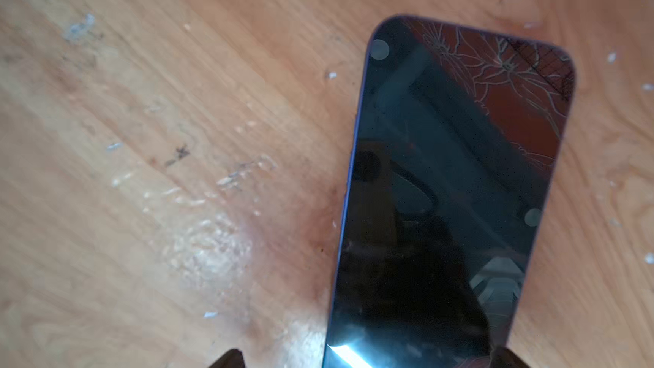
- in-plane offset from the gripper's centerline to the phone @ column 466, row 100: Right by 3.6 centimeters, then up by 8.2 centimeters
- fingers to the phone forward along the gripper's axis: 3.6 centimeters
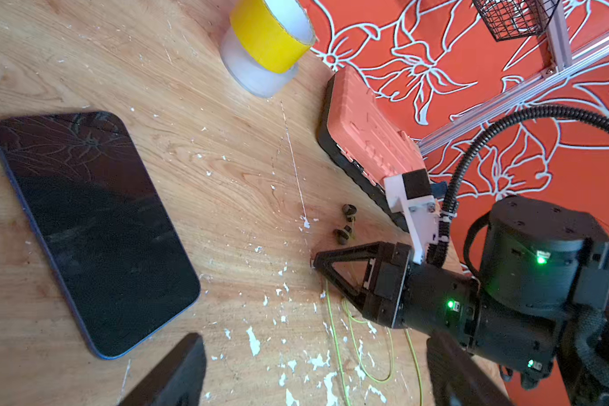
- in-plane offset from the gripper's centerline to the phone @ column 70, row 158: Left by 15.8 centimeters, then up by 1.1 centimeters
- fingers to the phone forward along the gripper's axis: 11.7 centimeters
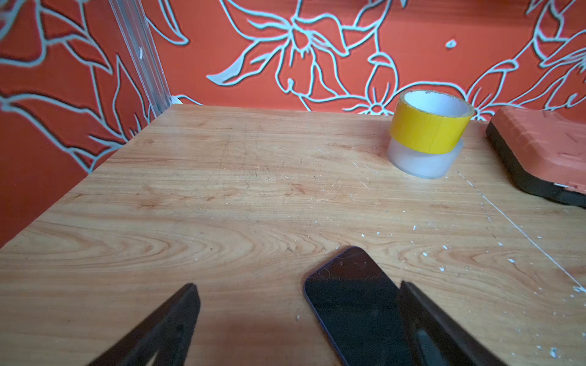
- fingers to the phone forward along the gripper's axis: 5.4 centimeters
